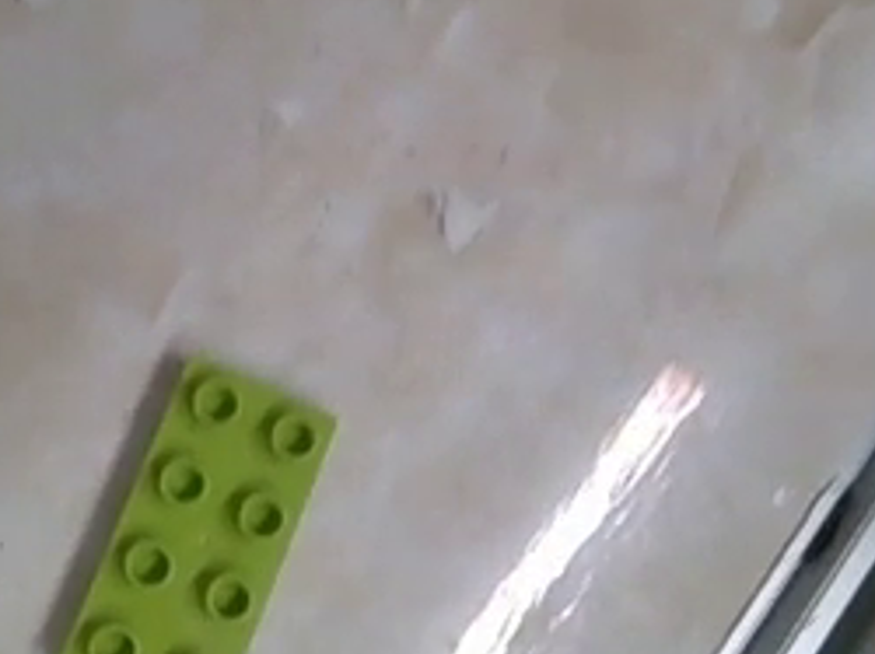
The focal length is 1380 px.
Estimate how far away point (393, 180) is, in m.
0.286
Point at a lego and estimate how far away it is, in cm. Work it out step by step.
Pixel: (201, 543)
Opposite edges: (120, 509), (278, 576)
Span in pixels = sqrt((278 - 120)**2 + (576 - 509)**2) = 172 px
Real span ~ 3.2 cm
Distance from the camera = focal length * real span / span in pixels = 1380 * 3.2 / 172 = 25.7 cm
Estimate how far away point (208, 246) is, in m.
0.273
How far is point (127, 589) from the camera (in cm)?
25.0
